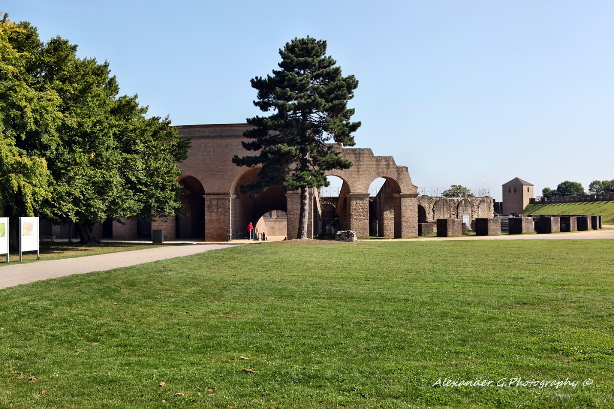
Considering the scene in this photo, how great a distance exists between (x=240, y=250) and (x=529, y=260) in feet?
34.4

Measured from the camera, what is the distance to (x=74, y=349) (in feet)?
20.7

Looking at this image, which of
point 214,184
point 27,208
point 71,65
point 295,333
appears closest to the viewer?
point 295,333

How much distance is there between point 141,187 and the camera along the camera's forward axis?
77.4 ft

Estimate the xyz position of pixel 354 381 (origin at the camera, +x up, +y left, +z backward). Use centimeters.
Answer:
(-183, -50, -494)

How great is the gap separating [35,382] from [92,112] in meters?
17.7

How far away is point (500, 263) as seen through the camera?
46.6 ft

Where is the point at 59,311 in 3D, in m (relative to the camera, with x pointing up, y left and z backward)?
(-1.83, 4.21, -8.13)

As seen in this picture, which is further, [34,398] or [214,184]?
[214,184]

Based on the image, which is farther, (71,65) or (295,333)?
(71,65)

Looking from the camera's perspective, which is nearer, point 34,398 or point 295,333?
point 34,398

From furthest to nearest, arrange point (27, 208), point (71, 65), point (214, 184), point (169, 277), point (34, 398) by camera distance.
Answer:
point (214, 184)
point (71, 65)
point (27, 208)
point (169, 277)
point (34, 398)

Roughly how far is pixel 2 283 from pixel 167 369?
7123 mm

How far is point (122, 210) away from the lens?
2195 cm

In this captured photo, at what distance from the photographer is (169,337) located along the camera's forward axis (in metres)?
6.75

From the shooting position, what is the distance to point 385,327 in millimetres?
6949

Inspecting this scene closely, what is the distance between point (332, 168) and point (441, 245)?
26.2 feet

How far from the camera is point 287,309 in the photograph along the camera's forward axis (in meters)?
8.31

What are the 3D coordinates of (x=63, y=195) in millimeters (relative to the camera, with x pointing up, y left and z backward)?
(363, 9343, -18297)

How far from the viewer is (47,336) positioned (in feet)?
22.5

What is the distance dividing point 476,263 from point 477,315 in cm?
721

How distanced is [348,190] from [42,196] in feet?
68.3

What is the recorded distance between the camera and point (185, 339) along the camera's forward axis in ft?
21.8
